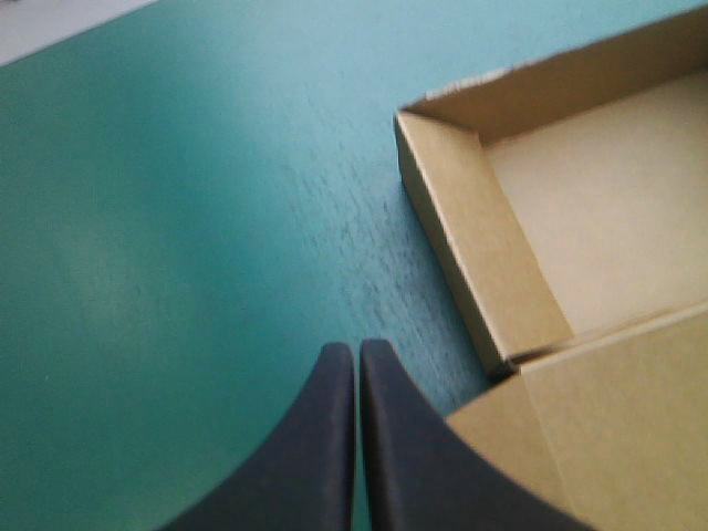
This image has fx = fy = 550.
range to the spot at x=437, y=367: 41.1 centimetres
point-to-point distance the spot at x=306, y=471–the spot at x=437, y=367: 35.4 centimetres
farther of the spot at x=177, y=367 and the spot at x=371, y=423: the spot at x=177, y=367
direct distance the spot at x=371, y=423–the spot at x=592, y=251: 38.0 centimetres
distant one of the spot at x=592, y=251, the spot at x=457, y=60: the spot at x=457, y=60
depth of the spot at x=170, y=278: 46.2 centimetres
